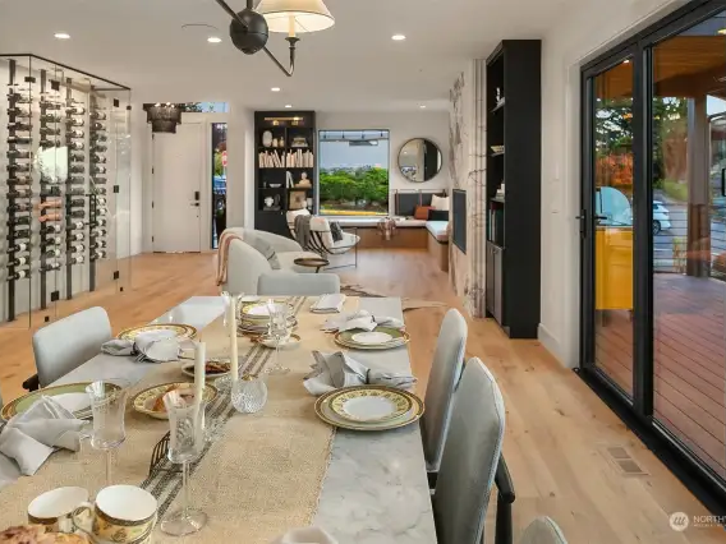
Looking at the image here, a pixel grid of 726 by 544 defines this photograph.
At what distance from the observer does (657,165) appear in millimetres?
3169

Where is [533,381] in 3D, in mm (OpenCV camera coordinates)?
(1108, 710, 4111)

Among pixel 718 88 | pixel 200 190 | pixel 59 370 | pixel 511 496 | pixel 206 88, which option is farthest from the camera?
pixel 200 190

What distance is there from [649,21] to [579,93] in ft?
4.13

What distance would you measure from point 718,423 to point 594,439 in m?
0.60

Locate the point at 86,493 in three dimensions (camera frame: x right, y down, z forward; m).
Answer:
(-0.43, 0.35, 0.98)

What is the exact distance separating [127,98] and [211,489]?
7.28 m

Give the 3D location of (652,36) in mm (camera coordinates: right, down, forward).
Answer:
(1419, -1156, 3111)

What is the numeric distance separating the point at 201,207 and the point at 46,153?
5.66m

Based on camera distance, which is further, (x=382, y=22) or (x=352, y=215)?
(x=352, y=215)

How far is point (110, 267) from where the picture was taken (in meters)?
7.33

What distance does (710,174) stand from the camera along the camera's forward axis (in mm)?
2635

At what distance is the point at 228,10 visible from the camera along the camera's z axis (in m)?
1.67

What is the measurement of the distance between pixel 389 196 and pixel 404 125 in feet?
4.60

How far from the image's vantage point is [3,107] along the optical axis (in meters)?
5.78

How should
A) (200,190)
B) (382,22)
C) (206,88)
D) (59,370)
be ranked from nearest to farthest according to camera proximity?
1. (59,370)
2. (382,22)
3. (206,88)
4. (200,190)

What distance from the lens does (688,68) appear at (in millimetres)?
2838

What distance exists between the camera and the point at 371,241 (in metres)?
12.3

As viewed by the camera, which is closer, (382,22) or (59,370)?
(59,370)

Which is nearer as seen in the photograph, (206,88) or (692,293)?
(692,293)

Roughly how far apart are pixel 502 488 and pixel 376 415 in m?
0.32

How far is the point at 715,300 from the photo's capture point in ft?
8.59

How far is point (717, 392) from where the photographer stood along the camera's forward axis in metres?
2.67
